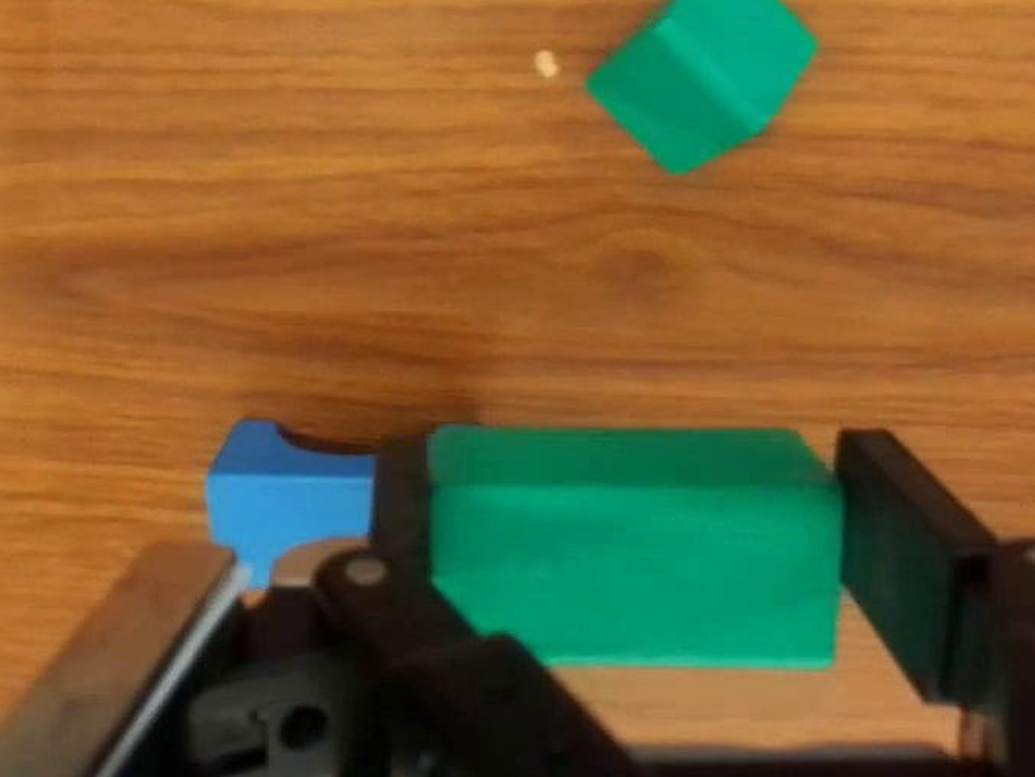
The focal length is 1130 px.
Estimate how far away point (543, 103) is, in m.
0.240
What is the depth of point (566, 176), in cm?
24.5
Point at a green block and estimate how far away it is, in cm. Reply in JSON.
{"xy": [634, 543], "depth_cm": 16.2}
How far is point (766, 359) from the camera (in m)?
0.256
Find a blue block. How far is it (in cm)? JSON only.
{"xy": [286, 493], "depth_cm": 24.4}
